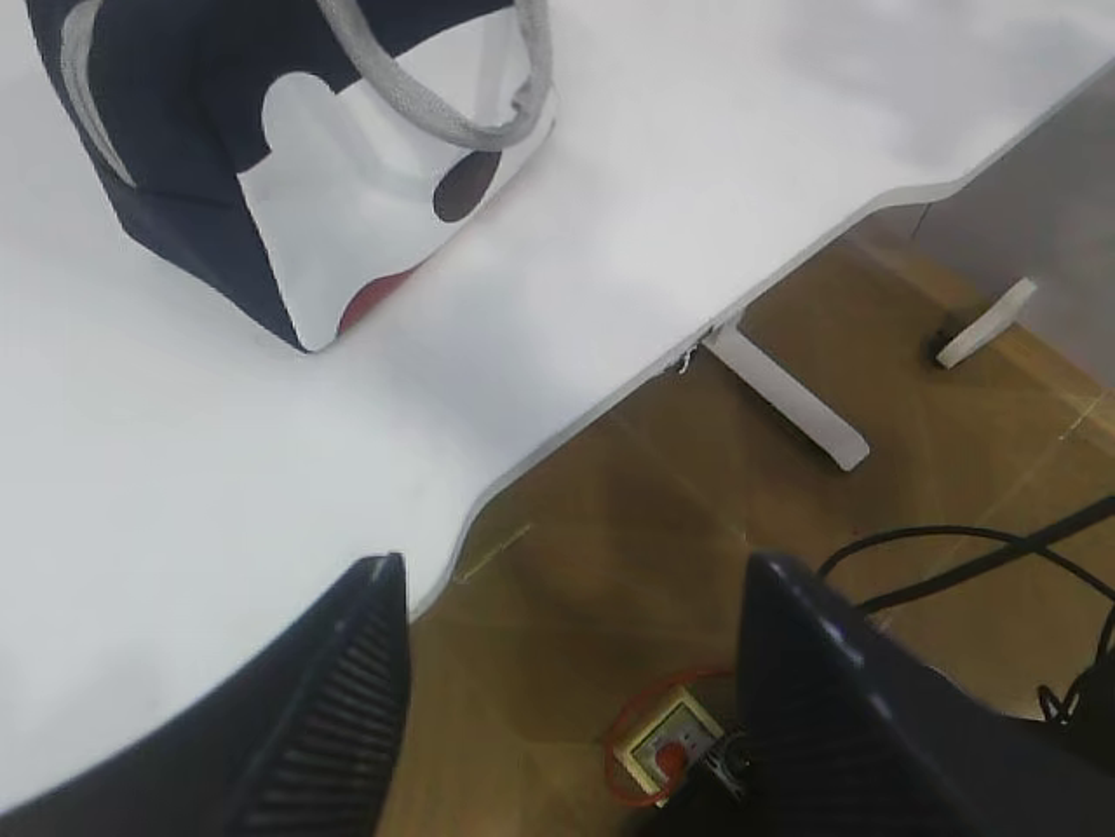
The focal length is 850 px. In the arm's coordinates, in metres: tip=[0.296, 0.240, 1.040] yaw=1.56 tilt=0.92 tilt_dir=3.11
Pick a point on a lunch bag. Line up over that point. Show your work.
Lunch bag: pixel (298, 157)
Where the gripper would land: (543, 826)
Error right in the picture ≈ -0.113 m
Error up in the picture ≈ 0.247 m
Picture right, in the arm's axes = (cos(yaw), sin(yaw)) = (cos(1.56), sin(1.56)) = (0.011, 1.000)
Picture up, in the arm's axes = (-sin(yaw), cos(yaw)) = (-1.000, 0.011)
Move = error right · picture right + error up · picture up = -0.113 · (0.011, 1.000) + 0.247 · (-1.000, 0.011) = (-0.248, -0.110) m
Target = tip + move = (0.296, 0.240) + (-0.248, -0.110) = (0.048, 0.130) m
Distance to move = √((-0.248)² + (-0.110)²) = 0.271 m
Lined up to begin with (within 0.02 m)? 0.271 ≥ 0.02, so no
